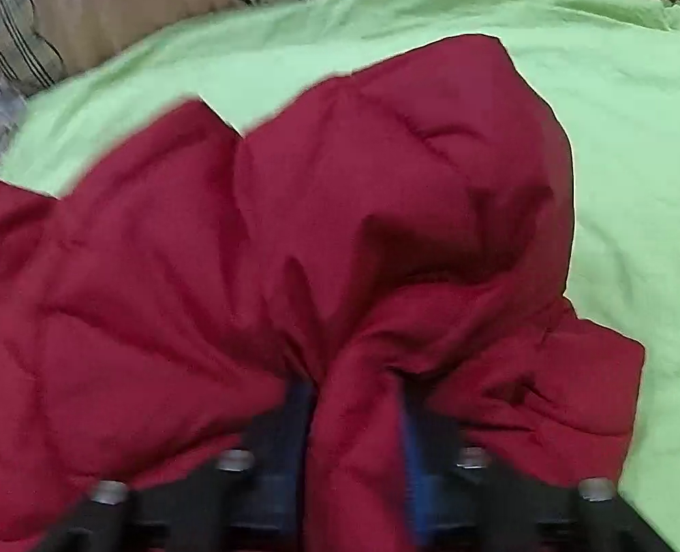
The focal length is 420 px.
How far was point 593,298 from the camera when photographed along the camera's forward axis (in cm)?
17.9

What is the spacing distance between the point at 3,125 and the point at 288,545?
74.3cm

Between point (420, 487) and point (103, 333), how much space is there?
94 millimetres

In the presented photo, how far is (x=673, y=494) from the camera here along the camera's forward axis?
0.115 meters

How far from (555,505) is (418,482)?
0.027 metres

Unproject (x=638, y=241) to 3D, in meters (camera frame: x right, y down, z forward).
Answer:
(0.163, -0.018, 0.187)

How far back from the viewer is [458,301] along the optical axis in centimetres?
10.4

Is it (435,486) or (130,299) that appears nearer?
(435,486)

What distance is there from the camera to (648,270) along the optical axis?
0.577 ft

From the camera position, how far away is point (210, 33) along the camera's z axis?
403 millimetres

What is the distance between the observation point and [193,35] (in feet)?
1.339

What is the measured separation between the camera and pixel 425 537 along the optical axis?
0.200ft

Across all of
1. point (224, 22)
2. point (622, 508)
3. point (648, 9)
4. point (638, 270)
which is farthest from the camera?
point (224, 22)

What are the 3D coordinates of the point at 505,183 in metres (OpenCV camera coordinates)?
(0.042, -0.023, 0.099)

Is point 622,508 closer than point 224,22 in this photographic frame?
Yes

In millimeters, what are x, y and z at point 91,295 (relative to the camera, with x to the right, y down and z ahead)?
(-72, 6, 106)

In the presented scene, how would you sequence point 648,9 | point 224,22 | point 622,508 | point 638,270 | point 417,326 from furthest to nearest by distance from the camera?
point 224,22 → point 648,9 → point 638,270 → point 417,326 → point 622,508

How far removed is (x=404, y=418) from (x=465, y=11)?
40.1 cm

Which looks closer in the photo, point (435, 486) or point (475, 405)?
point (435, 486)

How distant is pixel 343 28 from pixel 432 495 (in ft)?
1.384

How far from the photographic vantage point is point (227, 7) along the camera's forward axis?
0.403 metres

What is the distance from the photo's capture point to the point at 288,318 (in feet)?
0.326

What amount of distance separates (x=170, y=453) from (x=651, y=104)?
0.362 m
